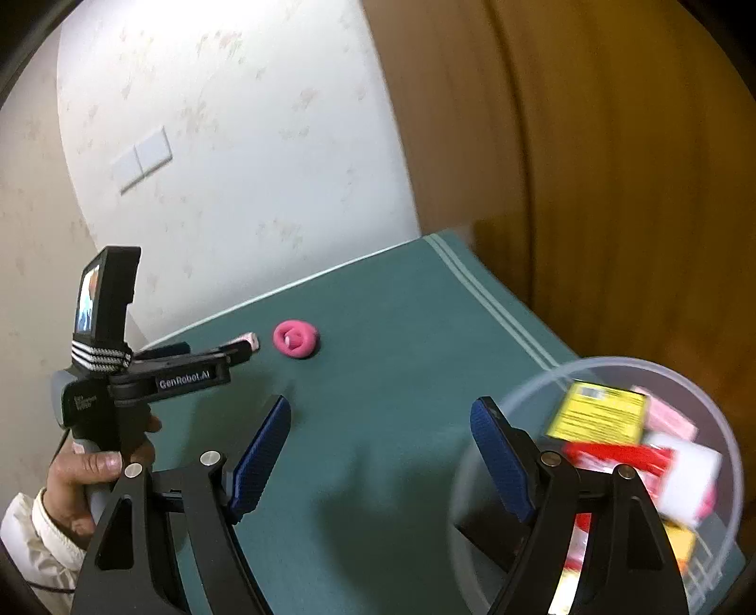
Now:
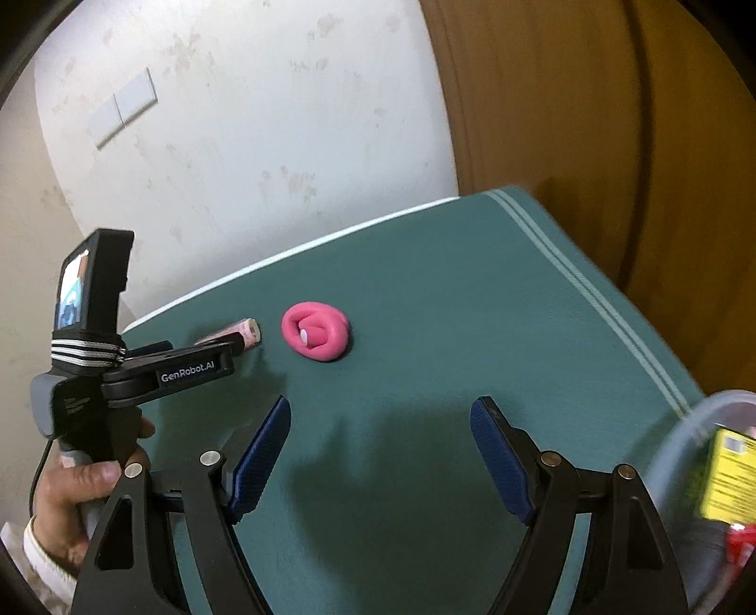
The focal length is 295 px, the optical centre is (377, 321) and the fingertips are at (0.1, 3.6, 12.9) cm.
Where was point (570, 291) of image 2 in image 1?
[477, 305]
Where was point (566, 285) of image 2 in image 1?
[475, 301]
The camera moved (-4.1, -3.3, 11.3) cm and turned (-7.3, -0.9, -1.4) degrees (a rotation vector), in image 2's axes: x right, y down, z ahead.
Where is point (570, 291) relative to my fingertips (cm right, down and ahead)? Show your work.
Match in image 1: (477, 305)
Lens distortion: too large to triangulate
Depth ≈ 20.5 cm
Right of the camera ≈ 15.9 cm
Down from the camera ≈ -2.4 cm
Offset = (right, down, depth) − fingertips = (15.9, -2.4, 20.5) − (0.1, 3.6, 12.9) = (15.8, -6.0, 7.6) cm
Between the fingers? no
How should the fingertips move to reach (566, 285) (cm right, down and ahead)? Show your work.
Match in image 1: (475, 301)
Lens distortion: too large to triangulate
Depth ≈ 20.9 cm
Right of the camera ≈ 15.9 cm
Down from the camera ≈ -3.0 cm
Offset = (right, down, depth) − fingertips = (15.9, -3.0, 20.9) − (0.1, 3.6, 12.9) = (15.8, -6.6, 8.0) cm
Between the fingers? no
